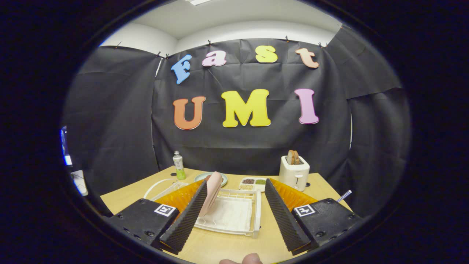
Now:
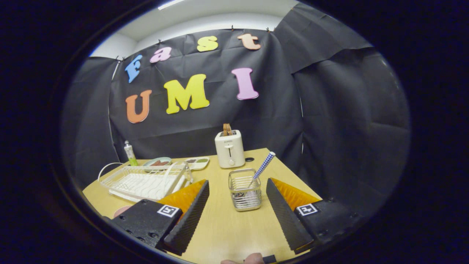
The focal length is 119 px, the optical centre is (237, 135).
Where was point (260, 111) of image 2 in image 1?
[316, 136]
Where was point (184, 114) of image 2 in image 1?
[241, 129]
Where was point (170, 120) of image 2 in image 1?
[225, 133]
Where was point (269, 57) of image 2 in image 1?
[327, 78]
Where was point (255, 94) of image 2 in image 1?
[316, 119]
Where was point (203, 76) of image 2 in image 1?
[266, 92]
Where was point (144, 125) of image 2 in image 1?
[194, 134]
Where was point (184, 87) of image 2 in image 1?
[244, 101]
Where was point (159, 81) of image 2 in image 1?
[215, 88]
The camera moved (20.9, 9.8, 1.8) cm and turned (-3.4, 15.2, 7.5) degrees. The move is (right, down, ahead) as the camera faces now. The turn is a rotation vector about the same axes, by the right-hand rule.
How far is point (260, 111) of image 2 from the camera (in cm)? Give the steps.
Match in image 1: (316, 136)
Lens distortion: too large to triangulate
Depth by eye ≈ 84.9 cm
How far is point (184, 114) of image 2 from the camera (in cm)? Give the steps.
Match in image 1: (241, 129)
Lens distortion: too large to triangulate
Depth by eye ≈ 79.0 cm
